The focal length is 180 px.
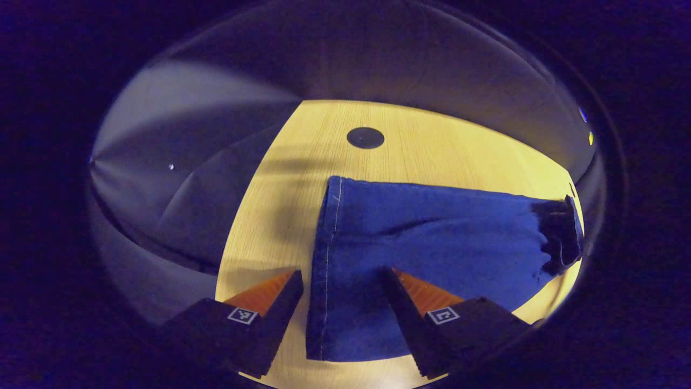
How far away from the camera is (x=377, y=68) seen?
0.174 metres

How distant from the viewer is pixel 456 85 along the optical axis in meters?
0.169

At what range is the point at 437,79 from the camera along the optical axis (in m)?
0.170
